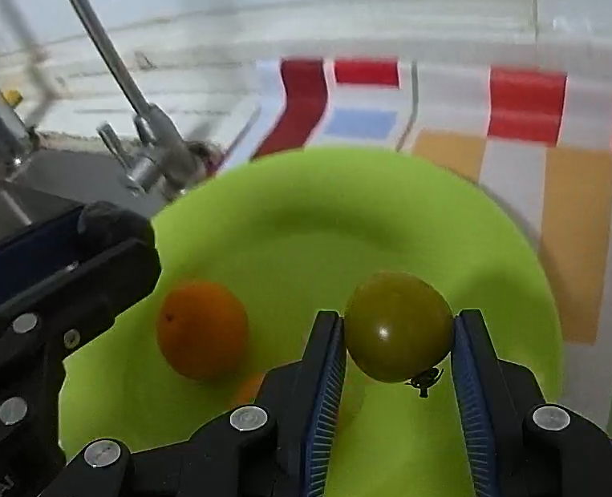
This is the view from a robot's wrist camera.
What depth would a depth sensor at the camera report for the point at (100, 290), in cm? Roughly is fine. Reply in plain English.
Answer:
Estimated at 13 centimeters.
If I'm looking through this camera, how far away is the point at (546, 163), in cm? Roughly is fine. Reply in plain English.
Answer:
The camera is 22 centimeters from the point at (546, 163).
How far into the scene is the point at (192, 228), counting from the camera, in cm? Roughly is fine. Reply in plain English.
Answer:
Close to 25 centimeters.
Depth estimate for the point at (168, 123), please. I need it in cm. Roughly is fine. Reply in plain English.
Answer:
Approximately 30 centimeters.
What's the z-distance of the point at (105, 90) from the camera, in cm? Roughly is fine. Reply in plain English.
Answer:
It's about 43 centimeters away.
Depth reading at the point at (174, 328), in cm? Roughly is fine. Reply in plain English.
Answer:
Looks like 19 centimeters.
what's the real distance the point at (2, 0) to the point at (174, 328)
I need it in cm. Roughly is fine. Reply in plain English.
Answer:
Roughly 47 centimeters in a straight line.
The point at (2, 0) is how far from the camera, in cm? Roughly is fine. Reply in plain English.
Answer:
Somewhere near 42 centimeters.
